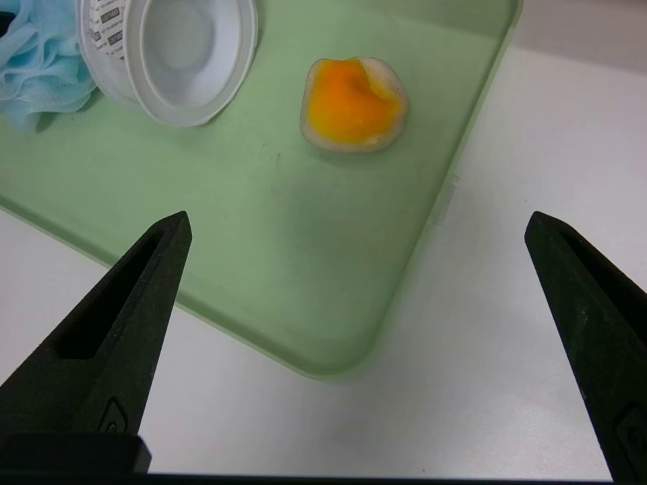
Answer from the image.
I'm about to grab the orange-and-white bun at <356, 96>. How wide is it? 2.4 inches
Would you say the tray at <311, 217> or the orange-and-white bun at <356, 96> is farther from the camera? the tray
